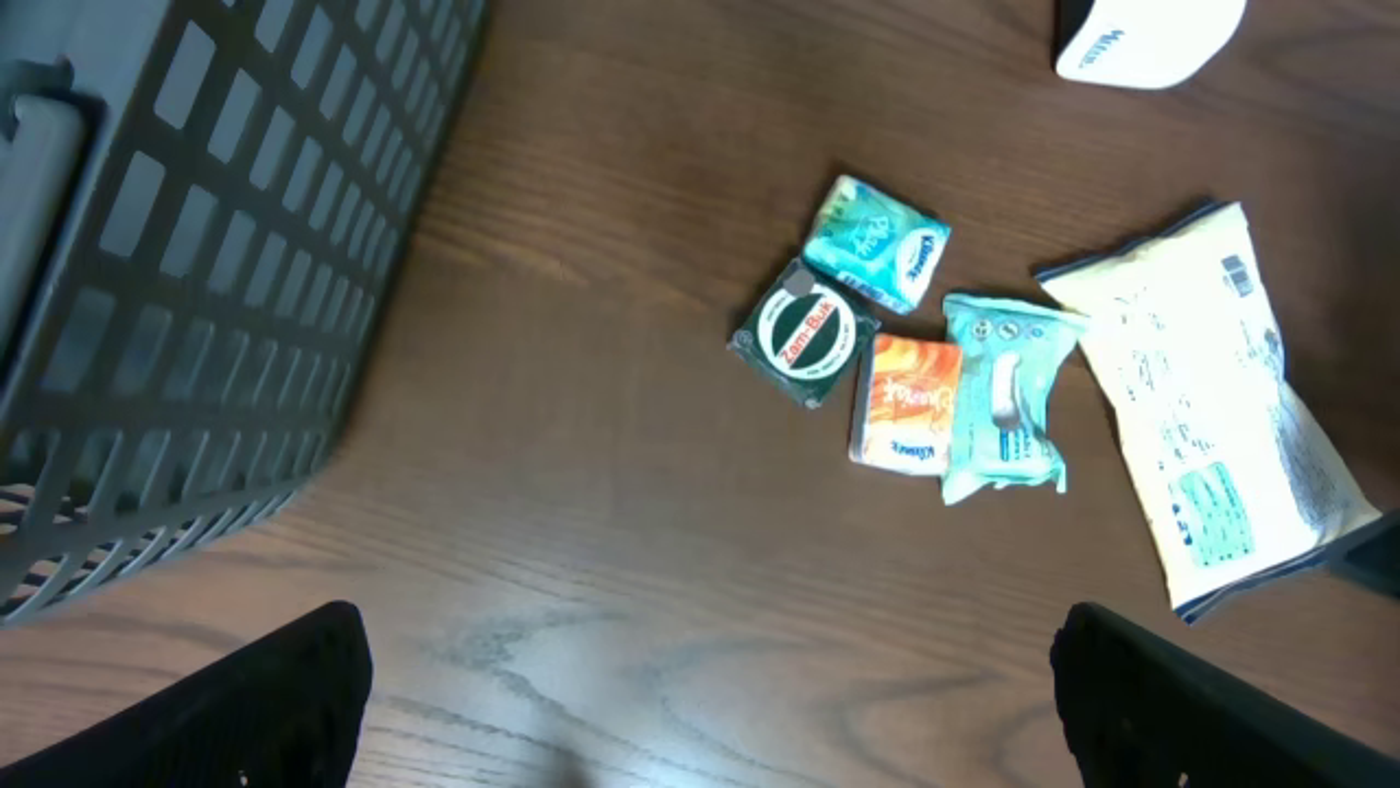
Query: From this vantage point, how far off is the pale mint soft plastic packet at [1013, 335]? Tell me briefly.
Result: About 402 mm from the camera.
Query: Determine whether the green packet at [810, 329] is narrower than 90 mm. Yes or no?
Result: Yes.
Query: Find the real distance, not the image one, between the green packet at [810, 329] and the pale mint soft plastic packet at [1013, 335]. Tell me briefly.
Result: It comes to 116 mm.
